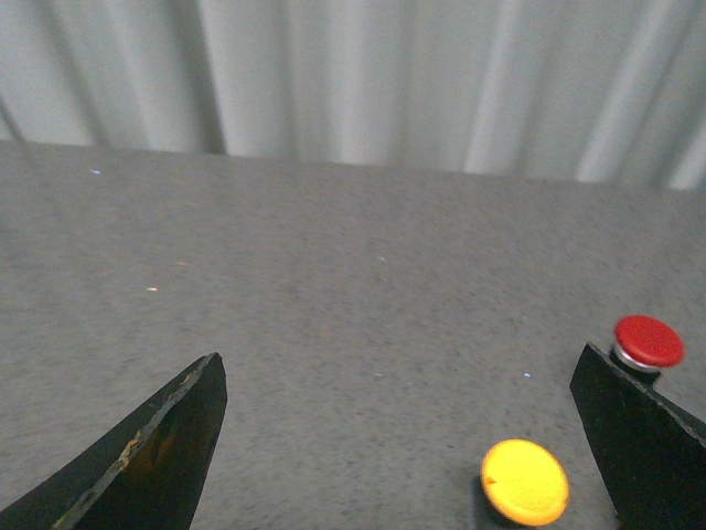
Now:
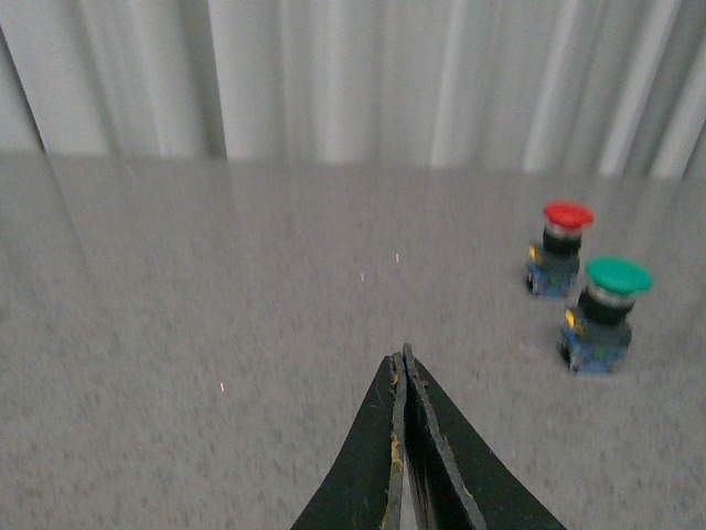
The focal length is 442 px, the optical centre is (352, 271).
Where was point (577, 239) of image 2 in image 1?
[655, 372]
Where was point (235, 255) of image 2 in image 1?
[227, 327]
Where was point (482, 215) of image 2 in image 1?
[525, 261]
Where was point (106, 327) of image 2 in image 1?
[68, 457]
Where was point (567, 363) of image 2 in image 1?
out of view
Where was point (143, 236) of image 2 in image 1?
[124, 288]
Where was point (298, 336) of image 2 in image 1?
[294, 485]
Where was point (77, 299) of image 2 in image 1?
[39, 402]
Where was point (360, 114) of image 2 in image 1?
[383, 111]
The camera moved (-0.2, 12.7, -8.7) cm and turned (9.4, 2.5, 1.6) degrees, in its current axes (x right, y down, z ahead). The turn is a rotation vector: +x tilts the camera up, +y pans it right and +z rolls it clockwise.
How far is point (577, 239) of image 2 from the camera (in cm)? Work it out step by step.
Match in image 1: (655, 372)
Lens distortion: small
With the camera's turn undone = (655, 372) rotated by (-9.4, -2.5, -1.6) degrees = (646, 439)
Parallax in y = 439 − 239 = 200 px
Pixels from centre = 439 − 271 = 168 px
Depth = (focal length × move down − pixels from centre × move ahead) ÷ parallax = (442 × 12.7 − 168 × (-8.7)) ÷ 200 = (5613.4 − (-1461.6)) ÷ 200 = 7075 ÷ 200 = 35.4 cm
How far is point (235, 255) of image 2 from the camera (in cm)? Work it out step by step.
Match in image 1: (227, 327)
Lens distortion: small
With the camera's turn undone = (227, 327) rotated by (-9.4, -2.5, -1.6) degrees = (204, 408)
Parallax in y = 408 − 255 = 153 px
Pixels from centre = 408 − 271 = 137 px
Depth = (focal length × move down − pixels from centre × move ahead) ÷ parallax = (442 × 12.7 − 137 × (-8.7)) ÷ 153 = (5613.4 − (-1191.9)) ÷ 153 = 6805.3 ÷ 153 = 44.5 cm
